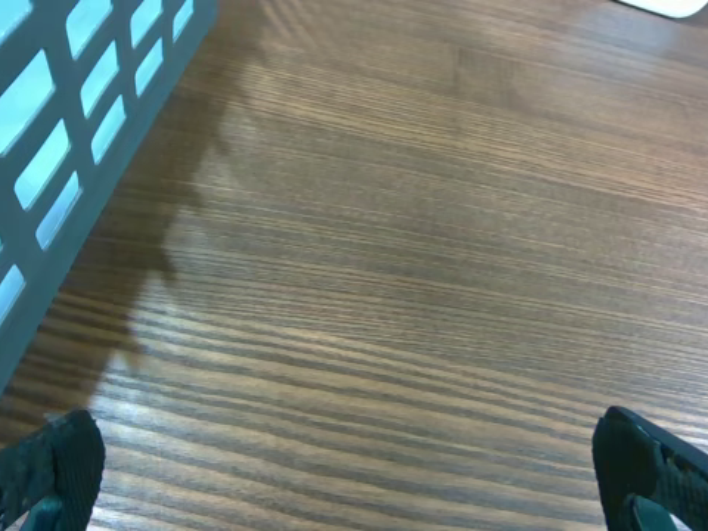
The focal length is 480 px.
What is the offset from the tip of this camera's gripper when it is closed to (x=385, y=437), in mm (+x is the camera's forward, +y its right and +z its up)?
(93, 14, -34)

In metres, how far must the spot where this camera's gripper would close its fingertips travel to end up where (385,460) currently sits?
0.10

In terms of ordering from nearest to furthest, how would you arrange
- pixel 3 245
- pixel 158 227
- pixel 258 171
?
pixel 3 245 → pixel 158 227 → pixel 258 171

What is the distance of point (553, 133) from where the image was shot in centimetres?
29.9

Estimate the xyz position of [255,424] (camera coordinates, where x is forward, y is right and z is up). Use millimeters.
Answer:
(181, -37, -60)

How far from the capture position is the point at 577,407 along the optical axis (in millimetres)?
210

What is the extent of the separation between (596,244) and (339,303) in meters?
0.15

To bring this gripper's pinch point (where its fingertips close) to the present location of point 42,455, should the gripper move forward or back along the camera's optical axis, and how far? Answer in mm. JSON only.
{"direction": "back", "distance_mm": 20}

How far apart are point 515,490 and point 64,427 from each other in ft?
0.55

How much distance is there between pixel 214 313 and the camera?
199mm

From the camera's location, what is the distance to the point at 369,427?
188mm

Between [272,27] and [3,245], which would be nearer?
[3,245]

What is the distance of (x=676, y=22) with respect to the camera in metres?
0.40

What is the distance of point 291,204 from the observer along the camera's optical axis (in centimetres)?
23.4

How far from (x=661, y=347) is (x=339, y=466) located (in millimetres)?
170

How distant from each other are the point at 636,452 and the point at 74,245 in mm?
195

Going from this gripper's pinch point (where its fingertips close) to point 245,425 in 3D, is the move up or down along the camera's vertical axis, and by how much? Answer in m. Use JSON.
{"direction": "down", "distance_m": 0.026}

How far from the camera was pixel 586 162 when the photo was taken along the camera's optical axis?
29.0cm

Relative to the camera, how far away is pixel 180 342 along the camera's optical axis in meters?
0.19

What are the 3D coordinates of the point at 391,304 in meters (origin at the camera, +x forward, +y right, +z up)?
(0.217, 0.017, -0.018)

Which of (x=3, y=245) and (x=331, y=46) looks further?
(x=331, y=46)

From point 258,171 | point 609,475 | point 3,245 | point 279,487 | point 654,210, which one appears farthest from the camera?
point 654,210

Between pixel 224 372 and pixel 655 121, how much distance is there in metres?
0.32

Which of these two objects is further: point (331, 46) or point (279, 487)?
point (331, 46)

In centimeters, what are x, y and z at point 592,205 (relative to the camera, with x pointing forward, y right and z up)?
(27.3, 13.6, 3.4)

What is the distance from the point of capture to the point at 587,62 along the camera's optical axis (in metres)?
0.34

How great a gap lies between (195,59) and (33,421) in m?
0.20
